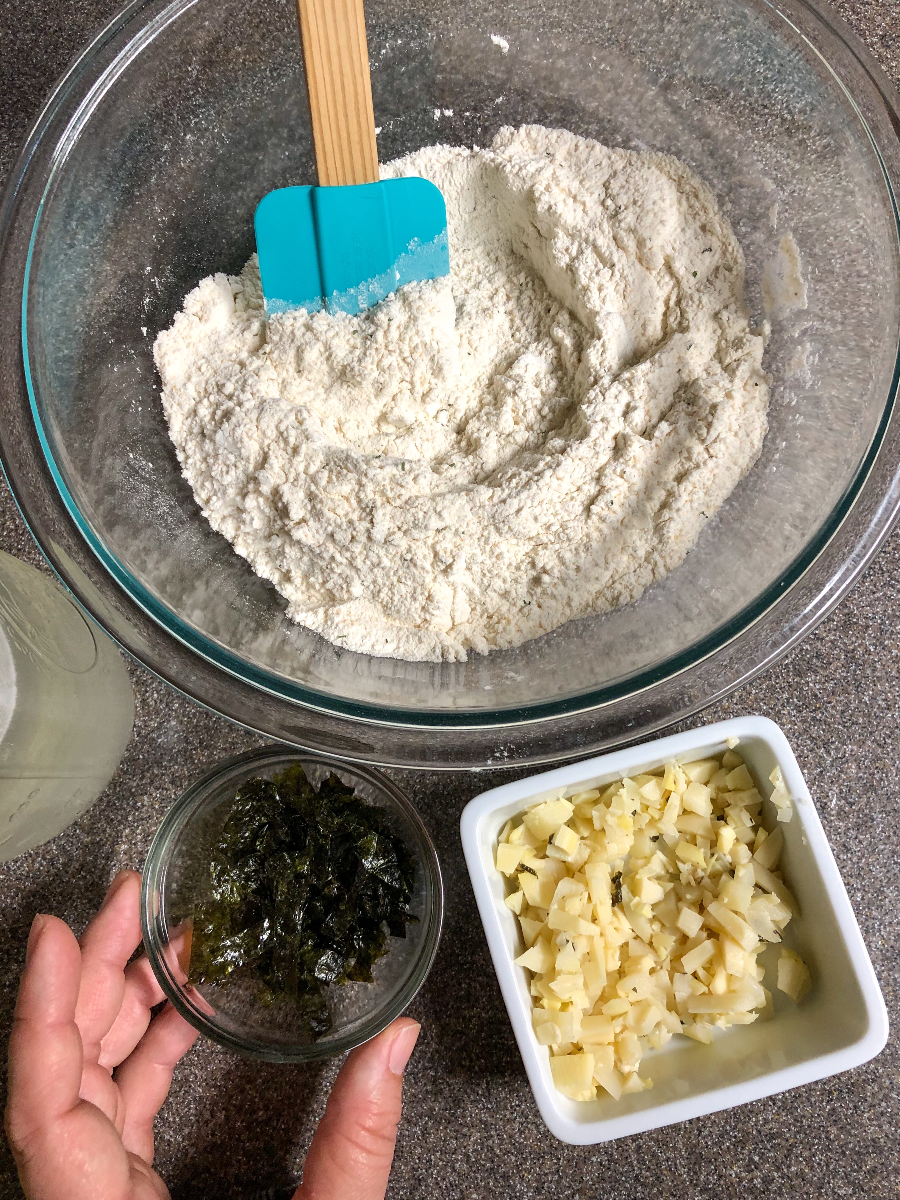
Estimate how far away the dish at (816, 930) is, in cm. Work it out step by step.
Edges: (618, 749), (729, 1108)
Actual size ≈ 11.7 cm
Size in the image = sqrt((729 - 618)^2 + (1108 - 749)^2) = 376 px
Focal length ≈ 970 px
Distance from the camera = focal length * actual size / size in the image = 970 * 11.7 / 376 = 30.2 cm
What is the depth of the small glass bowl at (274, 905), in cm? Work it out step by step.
Edges: (290, 746), (290, 1063)
Actual size ≈ 9.9 cm
Size in the image = 1063 - 746 = 317 px
Distance from the camera = focal length * actual size / size in the image = 970 * 9.9 / 317 = 30.3 cm
